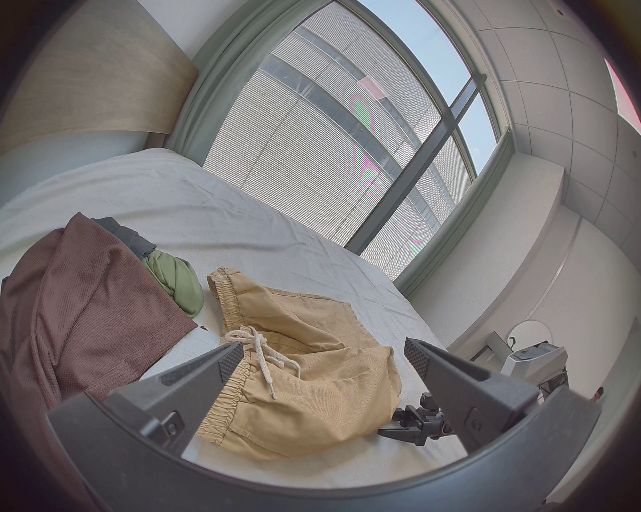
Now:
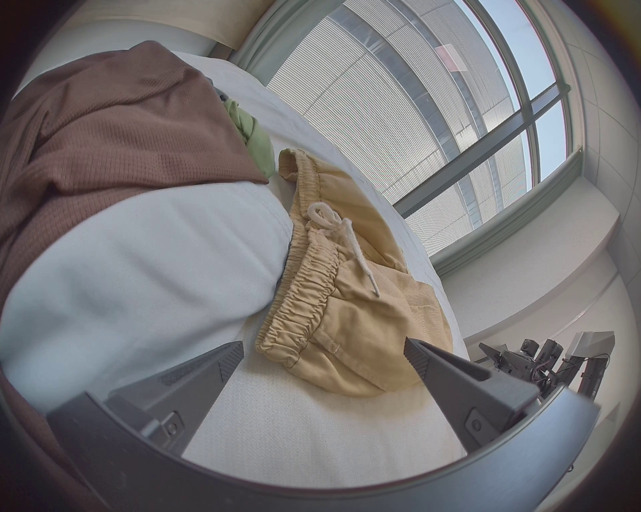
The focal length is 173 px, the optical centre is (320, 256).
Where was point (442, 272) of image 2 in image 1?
[411, 290]
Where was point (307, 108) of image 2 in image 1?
[244, 178]
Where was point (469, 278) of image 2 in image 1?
[437, 286]
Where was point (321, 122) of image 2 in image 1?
[259, 189]
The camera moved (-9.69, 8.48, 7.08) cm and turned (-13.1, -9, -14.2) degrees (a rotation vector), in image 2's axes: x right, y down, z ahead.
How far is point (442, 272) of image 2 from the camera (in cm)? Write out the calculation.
Same point in image 1: (411, 290)
Lens distortion: too large to triangulate
Depth ≈ 169.8 cm
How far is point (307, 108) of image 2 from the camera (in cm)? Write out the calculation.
Same point in image 1: (244, 178)
Lens distortion: too large to triangulate
Depth ≈ 84.9 cm
